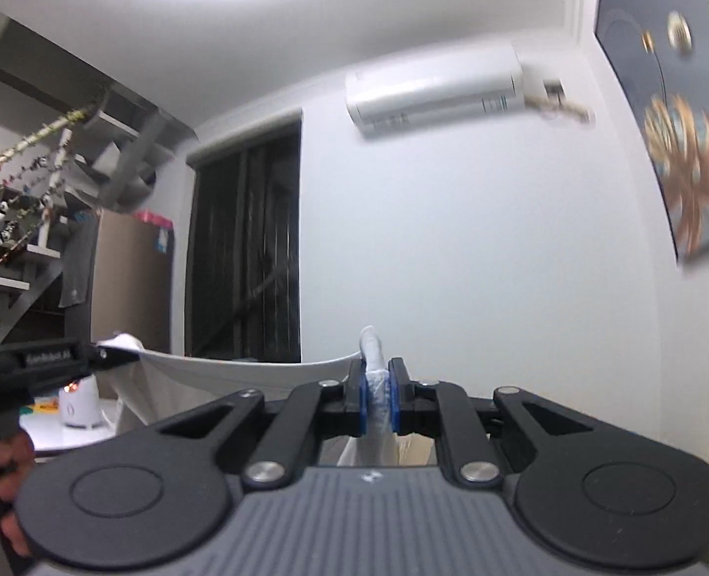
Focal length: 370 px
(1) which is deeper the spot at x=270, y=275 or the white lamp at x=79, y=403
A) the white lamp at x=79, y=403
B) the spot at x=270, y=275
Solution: B
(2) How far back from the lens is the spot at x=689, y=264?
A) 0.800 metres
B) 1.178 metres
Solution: A
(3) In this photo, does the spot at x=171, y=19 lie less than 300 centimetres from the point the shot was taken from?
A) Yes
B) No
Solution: A
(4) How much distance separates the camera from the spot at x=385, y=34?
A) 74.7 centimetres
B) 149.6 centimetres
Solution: B
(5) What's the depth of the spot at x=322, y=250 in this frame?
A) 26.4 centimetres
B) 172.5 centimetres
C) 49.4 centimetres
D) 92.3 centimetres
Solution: B
